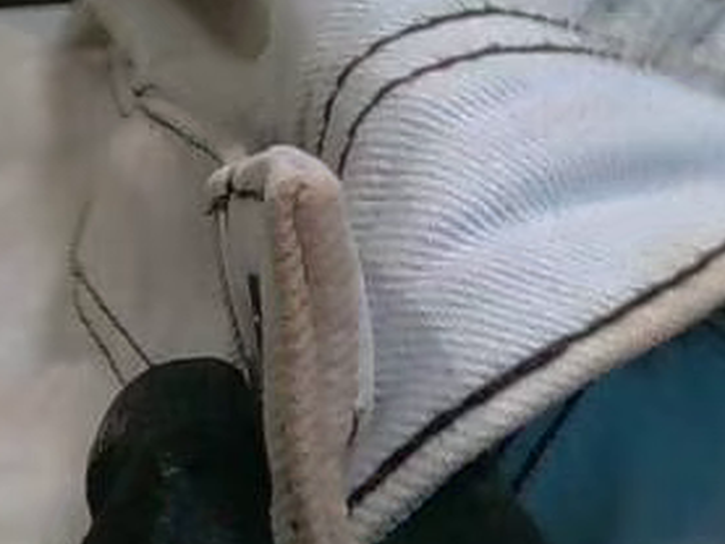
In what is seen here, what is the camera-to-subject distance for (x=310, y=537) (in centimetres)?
6.3

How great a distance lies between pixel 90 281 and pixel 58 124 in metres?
0.07

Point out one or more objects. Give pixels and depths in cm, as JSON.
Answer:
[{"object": "white jeans", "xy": [608, 92], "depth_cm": 8.4}]

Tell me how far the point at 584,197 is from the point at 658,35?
5.5 centimetres

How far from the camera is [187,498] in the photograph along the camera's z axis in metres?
0.06

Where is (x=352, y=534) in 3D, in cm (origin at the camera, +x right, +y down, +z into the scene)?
(-0.1, 1.6, 6.5)

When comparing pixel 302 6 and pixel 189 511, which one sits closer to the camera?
pixel 189 511

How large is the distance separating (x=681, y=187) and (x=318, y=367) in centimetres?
3.1

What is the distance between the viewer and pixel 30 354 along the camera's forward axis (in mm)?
144

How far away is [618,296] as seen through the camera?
69mm

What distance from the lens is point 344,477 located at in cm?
6.6

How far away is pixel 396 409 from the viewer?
6.9cm

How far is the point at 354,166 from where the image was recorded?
7.5 cm

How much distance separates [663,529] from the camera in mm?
125

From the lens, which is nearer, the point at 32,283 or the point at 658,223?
the point at 658,223

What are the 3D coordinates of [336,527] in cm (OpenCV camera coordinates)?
(-0.2, 1.6, 6.4)

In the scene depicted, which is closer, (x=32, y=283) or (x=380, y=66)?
(x=380, y=66)
